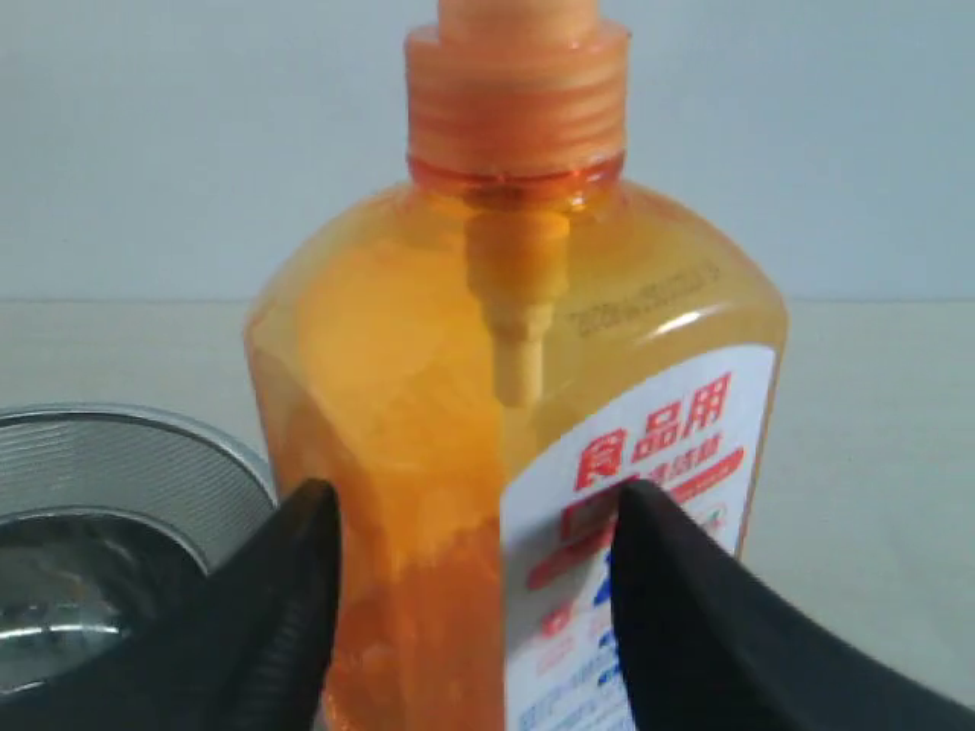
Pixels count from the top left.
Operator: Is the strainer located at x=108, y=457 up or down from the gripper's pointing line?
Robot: down
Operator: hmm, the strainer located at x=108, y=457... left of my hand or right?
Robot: left
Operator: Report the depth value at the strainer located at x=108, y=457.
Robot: 11.4 inches
